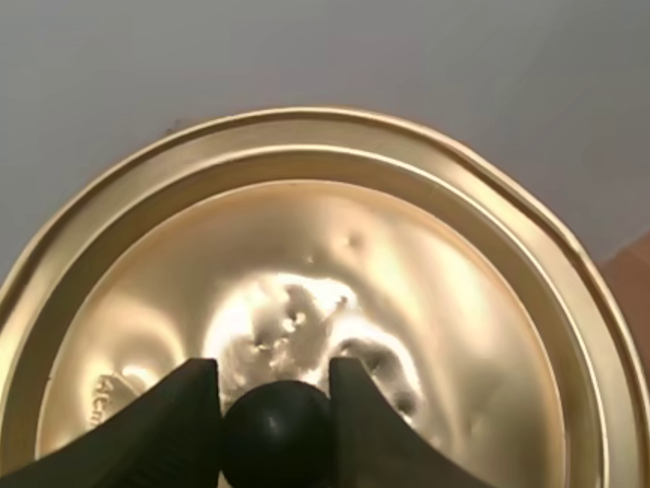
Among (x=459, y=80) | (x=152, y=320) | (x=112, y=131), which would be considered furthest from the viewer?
(x=459, y=80)

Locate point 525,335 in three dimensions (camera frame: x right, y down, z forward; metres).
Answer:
(0.050, 0.023, 0.144)

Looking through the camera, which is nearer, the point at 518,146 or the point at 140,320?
the point at 140,320

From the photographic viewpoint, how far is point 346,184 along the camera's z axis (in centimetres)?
15.5

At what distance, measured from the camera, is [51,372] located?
0.15m

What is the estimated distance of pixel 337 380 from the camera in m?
0.11

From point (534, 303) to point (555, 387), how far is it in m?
0.02

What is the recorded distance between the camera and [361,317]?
14.7 centimetres

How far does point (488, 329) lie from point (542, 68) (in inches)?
12.24

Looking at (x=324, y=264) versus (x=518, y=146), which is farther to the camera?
(x=518, y=146)

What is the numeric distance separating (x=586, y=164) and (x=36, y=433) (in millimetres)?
482

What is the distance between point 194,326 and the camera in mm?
150

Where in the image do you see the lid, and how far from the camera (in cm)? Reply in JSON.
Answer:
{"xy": [447, 298], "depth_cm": 14.7}

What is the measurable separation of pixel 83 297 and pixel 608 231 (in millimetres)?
518

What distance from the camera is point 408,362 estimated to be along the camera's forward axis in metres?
0.14

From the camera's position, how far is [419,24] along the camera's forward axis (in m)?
0.33

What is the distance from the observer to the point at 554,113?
0.44 meters

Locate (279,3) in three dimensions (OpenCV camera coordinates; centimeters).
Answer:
(-2.2, -11.7, 28.1)
